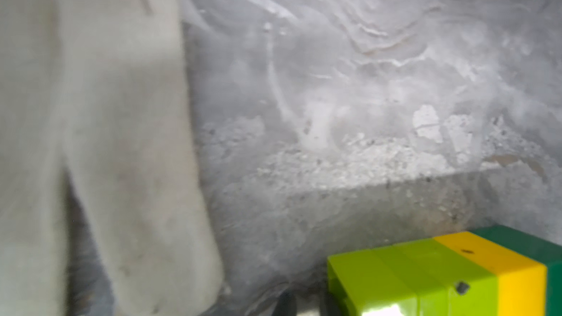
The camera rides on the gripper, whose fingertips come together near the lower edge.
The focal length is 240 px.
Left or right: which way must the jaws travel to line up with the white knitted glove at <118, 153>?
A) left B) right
A
